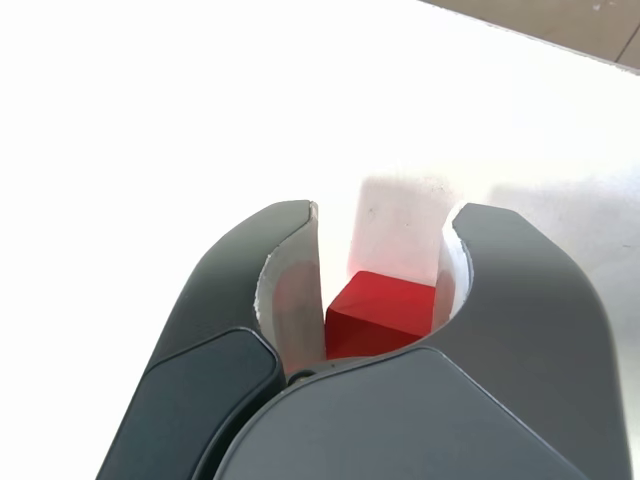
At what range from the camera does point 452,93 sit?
0.143 metres

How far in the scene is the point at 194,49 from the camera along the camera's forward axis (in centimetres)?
18.1

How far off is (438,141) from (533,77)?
0.037 metres

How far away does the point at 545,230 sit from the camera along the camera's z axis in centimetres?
14.5

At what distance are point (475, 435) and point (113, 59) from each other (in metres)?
0.232

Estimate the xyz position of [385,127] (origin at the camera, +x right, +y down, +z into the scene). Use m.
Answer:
(0.028, -0.045, 0.157)

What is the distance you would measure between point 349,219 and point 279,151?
45 millimetres

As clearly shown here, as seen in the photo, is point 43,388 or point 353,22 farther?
point 43,388

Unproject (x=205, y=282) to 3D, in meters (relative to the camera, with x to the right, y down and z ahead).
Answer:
(-0.024, 0.009, 0.085)

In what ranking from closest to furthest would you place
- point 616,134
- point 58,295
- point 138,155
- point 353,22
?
point 616,134
point 353,22
point 138,155
point 58,295

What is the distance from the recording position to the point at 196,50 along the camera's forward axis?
0.181 meters

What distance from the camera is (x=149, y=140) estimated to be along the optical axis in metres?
0.210

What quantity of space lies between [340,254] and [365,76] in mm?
78

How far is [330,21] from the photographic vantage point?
0.500ft

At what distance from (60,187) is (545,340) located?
0.935 feet

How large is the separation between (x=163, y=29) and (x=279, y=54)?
0.211 feet

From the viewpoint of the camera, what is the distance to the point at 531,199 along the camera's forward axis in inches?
5.64

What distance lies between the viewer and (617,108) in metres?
0.125

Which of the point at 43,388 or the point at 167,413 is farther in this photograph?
the point at 43,388

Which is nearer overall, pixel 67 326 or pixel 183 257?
pixel 183 257

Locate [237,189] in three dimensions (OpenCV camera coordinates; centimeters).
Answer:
(-4.0, -2.6, 19.6)

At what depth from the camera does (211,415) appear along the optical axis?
61 millimetres

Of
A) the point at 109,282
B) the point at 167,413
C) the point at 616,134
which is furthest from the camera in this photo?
the point at 109,282
